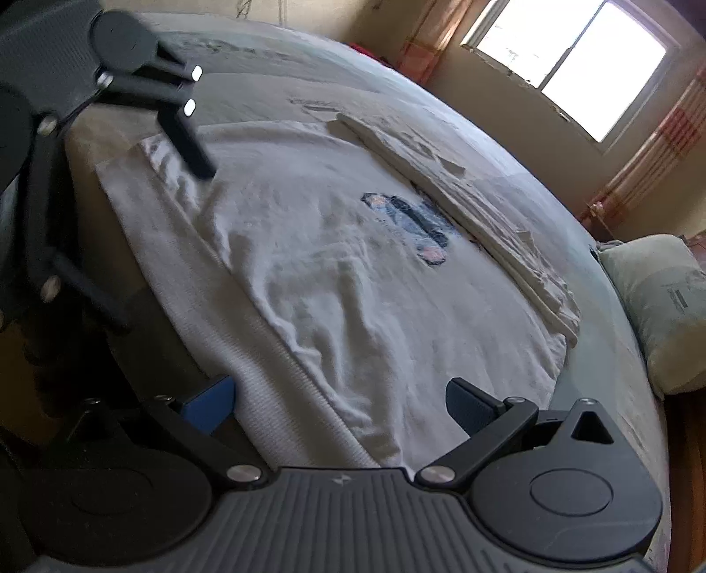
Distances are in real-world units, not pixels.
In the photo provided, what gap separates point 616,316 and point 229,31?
4.124 ft

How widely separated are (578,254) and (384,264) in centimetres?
71.4

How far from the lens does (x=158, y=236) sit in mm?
183

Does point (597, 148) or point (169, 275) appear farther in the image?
point (597, 148)

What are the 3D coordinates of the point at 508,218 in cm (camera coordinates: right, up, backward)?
(29.0, 14.4, -50.1)

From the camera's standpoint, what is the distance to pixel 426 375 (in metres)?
0.207

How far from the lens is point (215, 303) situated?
0.566ft

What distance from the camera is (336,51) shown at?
39.59 inches

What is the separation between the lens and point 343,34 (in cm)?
194.2

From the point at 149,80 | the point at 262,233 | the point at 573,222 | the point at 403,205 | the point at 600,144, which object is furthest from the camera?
the point at 600,144

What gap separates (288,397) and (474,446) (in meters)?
0.107

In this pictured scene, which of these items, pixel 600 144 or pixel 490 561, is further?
pixel 600 144

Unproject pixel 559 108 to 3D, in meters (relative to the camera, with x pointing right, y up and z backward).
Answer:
(1.641, 1.458, -1.728)

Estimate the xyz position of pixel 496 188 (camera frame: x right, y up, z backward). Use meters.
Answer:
(0.320, 0.234, -0.592)

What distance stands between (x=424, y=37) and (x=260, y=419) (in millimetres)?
2882

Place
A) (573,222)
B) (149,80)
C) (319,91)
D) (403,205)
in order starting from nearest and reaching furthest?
1. (149,80)
2. (403,205)
3. (319,91)
4. (573,222)

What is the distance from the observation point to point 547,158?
189.7 centimetres

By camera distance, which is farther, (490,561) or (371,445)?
(371,445)

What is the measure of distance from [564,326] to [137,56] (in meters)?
0.455

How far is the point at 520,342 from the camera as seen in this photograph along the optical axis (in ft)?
0.923

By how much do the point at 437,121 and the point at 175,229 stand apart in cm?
84.1

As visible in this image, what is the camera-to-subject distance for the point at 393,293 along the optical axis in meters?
0.242

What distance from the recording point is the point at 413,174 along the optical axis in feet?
1.303
